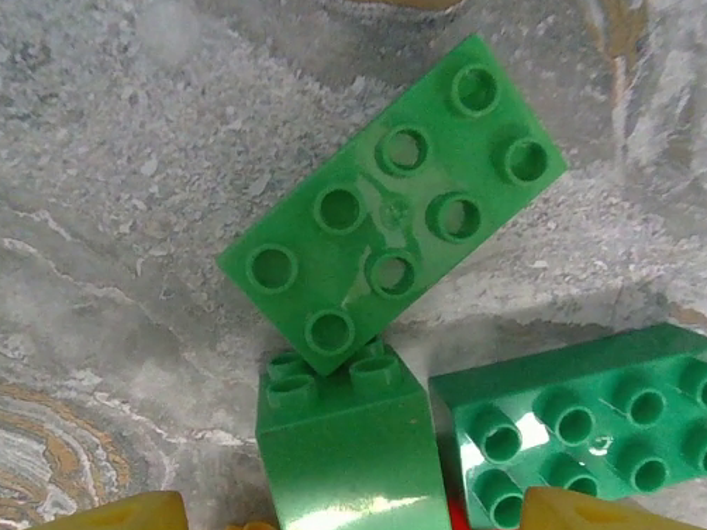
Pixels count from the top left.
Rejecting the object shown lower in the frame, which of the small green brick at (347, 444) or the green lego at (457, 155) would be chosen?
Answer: the green lego
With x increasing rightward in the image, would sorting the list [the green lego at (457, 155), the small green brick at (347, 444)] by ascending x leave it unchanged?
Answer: no
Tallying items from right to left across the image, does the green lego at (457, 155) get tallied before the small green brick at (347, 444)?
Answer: yes
